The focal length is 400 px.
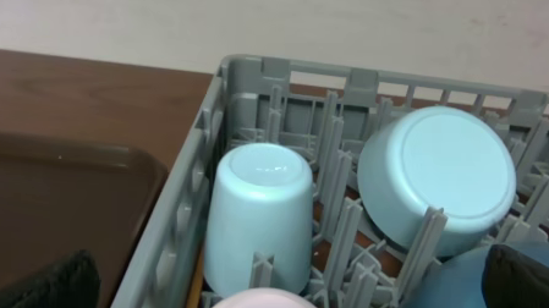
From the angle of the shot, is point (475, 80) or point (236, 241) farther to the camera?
point (475, 80)

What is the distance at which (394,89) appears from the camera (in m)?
0.441

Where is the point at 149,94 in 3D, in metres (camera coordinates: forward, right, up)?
(0.532, -0.167, 0.080)

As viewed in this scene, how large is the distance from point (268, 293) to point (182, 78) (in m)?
0.472

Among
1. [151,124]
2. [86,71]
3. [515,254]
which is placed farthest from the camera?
[86,71]

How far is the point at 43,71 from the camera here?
1.807ft

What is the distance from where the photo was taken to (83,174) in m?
0.375

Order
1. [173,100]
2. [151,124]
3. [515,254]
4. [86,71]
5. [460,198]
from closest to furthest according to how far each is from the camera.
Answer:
[515,254]
[460,198]
[151,124]
[173,100]
[86,71]

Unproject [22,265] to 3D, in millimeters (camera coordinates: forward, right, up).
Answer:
(284, -178, -79)

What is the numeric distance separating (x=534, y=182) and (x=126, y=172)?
43.1 cm

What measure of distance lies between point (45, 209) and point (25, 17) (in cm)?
38.8

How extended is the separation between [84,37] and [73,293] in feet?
1.945

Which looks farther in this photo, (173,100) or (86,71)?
(86,71)

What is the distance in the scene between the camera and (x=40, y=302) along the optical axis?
75mm

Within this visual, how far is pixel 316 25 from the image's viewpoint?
56.5cm

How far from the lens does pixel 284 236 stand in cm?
22.9

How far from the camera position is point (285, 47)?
1.915 ft

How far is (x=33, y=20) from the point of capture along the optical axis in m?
0.575

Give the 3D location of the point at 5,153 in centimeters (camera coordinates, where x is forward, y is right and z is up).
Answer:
(38.4, -25.9, 0.1)

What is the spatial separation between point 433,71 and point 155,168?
43.7 cm

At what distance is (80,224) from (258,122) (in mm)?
207

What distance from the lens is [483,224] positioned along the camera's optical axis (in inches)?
10.45

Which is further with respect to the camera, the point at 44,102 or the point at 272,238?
the point at 44,102
